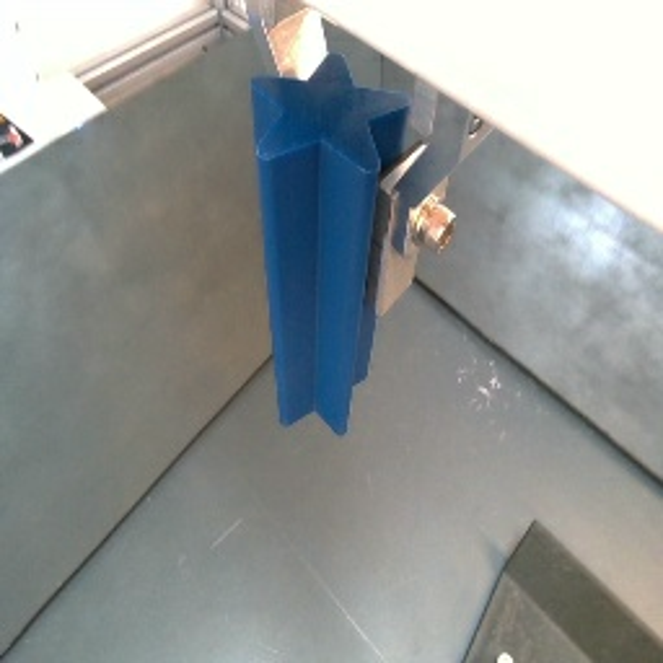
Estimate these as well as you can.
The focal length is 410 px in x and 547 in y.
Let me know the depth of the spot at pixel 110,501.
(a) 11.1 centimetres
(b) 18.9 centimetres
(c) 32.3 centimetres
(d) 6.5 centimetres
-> (c) 32.3 centimetres
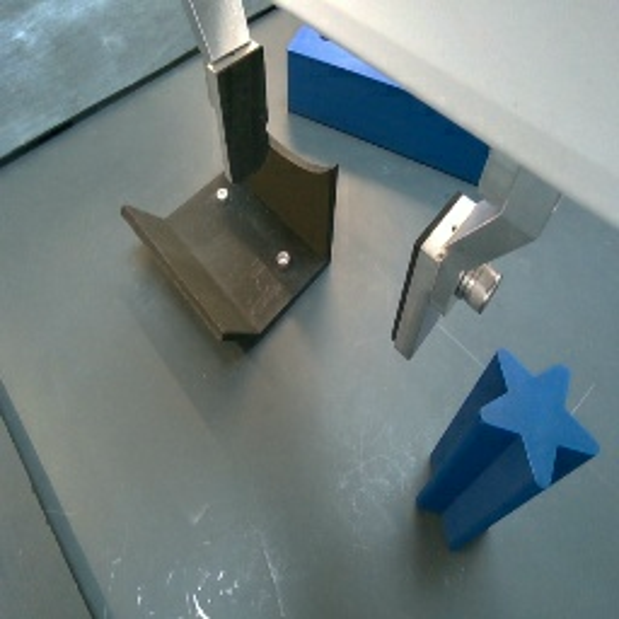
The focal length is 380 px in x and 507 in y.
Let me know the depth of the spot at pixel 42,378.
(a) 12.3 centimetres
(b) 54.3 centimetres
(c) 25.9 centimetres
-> (c) 25.9 centimetres
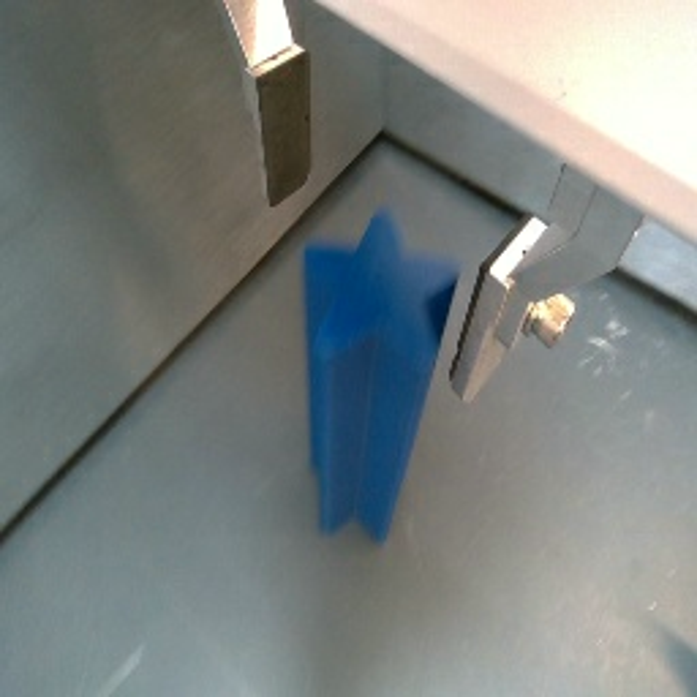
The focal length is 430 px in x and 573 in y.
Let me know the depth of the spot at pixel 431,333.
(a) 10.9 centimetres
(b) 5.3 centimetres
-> (a) 10.9 centimetres
